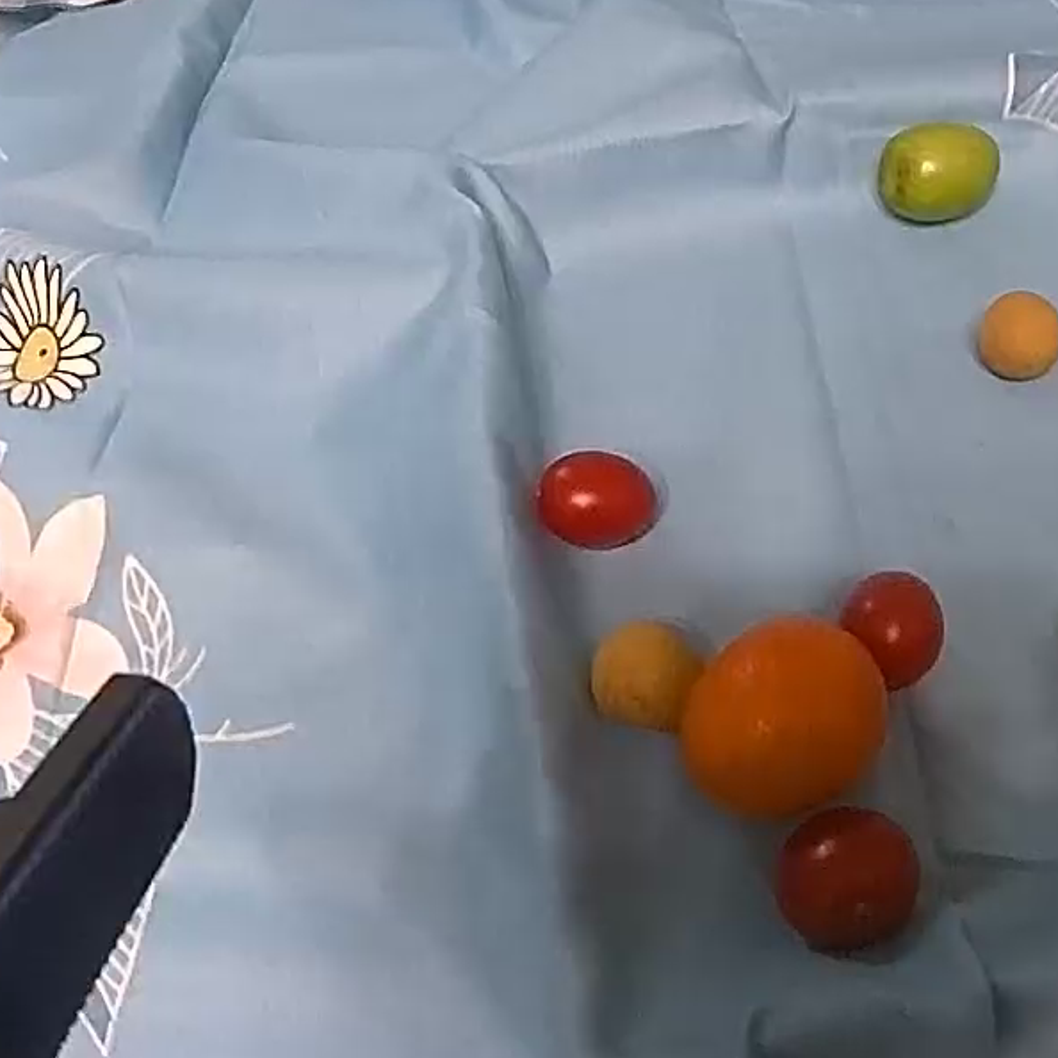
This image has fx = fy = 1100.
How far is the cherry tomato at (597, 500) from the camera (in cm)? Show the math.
Real size ≈ 3.2 cm
Edges: (535, 500), (658, 500)
Size in the image = 658 - 535 = 123 px
Distance = focal length × real size / size in the image = 1100 × 3.2 / 123 = 28.6 cm
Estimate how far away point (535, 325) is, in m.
0.341
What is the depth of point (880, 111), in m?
0.368
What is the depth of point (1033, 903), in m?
0.207
